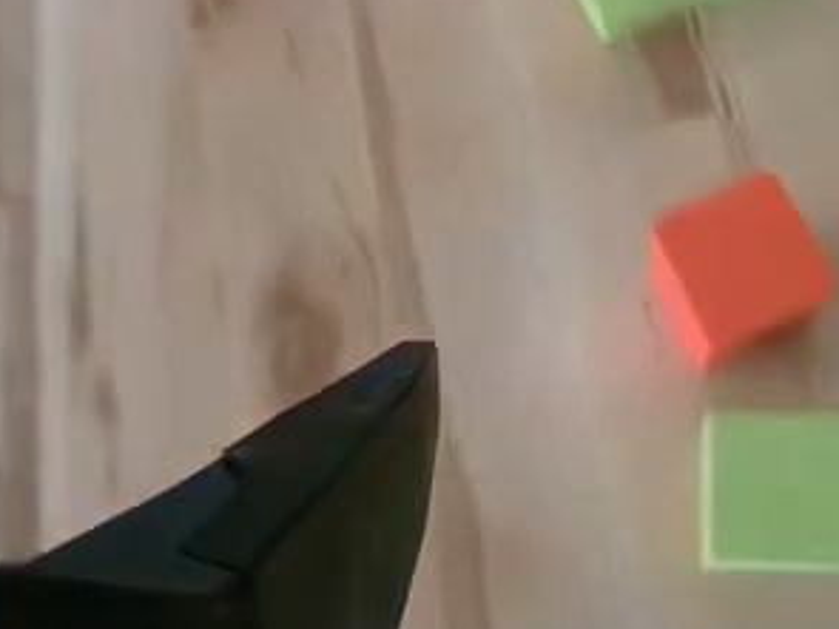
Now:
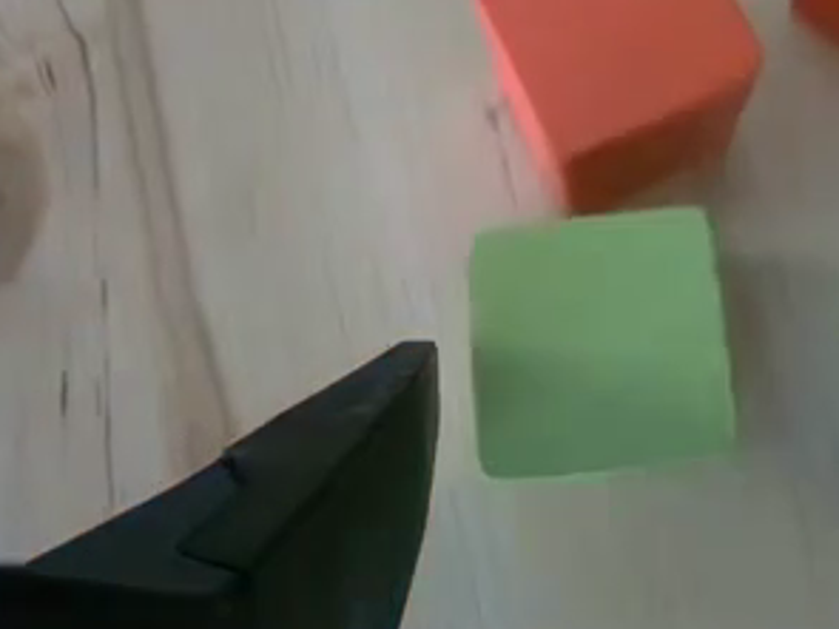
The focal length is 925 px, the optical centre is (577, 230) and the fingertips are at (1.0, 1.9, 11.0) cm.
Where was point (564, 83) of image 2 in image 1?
[714, 301]
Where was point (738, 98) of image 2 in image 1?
[817, 304]
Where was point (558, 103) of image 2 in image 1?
[711, 315]
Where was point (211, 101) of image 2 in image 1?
[457, 298]
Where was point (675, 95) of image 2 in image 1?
[783, 309]
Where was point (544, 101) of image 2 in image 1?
[702, 313]
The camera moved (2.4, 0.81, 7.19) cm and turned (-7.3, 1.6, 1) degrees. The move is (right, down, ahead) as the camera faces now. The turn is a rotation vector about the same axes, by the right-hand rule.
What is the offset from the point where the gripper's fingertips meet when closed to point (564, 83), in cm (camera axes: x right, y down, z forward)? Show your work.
In image 1: (714, 301)
Lens distortion: small
Corrected for the turn = (714, 301) rotated by (7.3, -1.6, -1) degrees = (688, 181)
Disparity in x = 688 - 564 = 124 px
Pixels from centre = 688 - 577 = 111 px
Depth = (focal length * move right - pixels from centre * move ahead) / disparity = (925 * 2.4 - 111 * 7.19) / 124 = (2220 - 798.09) / 124 = 1421.91 / 124 = 11.5 cm
Right of the camera = (x - centre x) * depth / focal length = (564 - 577) * 11.5 / 925 = -0.2 cm
Down from the camera = (y - centre y) * depth / focal length = (83 - 230) * 11.5 / 925 = -1.8 cm
From the fingertips = (right, down, depth) - fingertips = (-0.2, -1.8, 11.5) - (1.0, 1.9, 11.0) = (-1.2, -3.7, 0.5) cm
Would the fingertips close on that exact spot? no
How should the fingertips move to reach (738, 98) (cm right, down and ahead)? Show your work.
In image 1: (817, 304)
Lens distortion: small
Corrected for the turn = (817, 304) rotated by (7.3, -1.6, -1) degrees = (789, 182)
Disparity in y = 182 - 98 = 84 px
Pixels from centre = 182 - 230 = -48 px
Depth = (focal length * move down - pixels from centre * move ahead) / disparity = (925 * 0.81 - (-48) * 7.19) / 84 = (749.25 - (-345.12)) / 84 = 1094.37 / 84 = 13.0 cm
Right of the camera = (x - centre x) * depth / focal length = (738 - 577) * 13.0 / 925 = 2.3 cm
Down from the camera = (y - centre y) * depth / focal length = (98 - 230) * 13.0 / 925 = -1.9 cm
From the fingertips = (right, down, depth) - fingertips = (2.3, -1.9, 13.0) - (1.0, 1.9, 11.0) = (1.3, -3.8, 2.0) cm
Would the fingertips close on that exact spot? no
